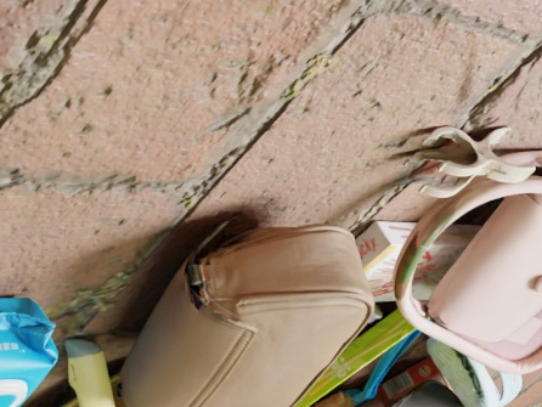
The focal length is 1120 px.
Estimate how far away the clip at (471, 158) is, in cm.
79.8
